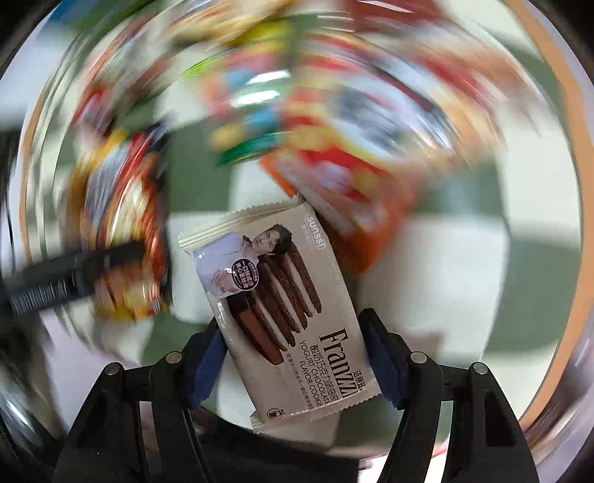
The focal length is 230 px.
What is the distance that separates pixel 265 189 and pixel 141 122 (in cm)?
11.5

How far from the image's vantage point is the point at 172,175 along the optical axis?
0.107 metres

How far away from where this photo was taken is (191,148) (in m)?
0.104

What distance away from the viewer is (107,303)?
0.327ft

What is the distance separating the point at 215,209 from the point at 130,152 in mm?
69

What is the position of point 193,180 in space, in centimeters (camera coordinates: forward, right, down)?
(10.4, -5.3, -3.6)

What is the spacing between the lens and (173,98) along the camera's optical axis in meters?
0.103

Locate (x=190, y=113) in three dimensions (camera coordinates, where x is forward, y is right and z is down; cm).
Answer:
(10.1, -6.0, -7.7)

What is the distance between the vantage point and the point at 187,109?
10.1cm

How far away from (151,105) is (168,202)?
81 millimetres

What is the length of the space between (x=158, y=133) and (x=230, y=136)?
0.060 meters

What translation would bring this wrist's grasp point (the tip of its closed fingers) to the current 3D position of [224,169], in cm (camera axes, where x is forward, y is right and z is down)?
(-2.9, -3.6, -7.5)

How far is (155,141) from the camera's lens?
103mm

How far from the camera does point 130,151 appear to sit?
0.319 feet

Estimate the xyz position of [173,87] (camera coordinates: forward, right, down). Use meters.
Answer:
(0.102, -0.079, -0.105)

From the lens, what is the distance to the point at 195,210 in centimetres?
10.5

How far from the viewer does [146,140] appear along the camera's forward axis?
0.099 meters

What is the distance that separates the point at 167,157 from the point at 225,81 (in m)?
0.054

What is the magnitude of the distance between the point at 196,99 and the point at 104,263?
0.107 meters
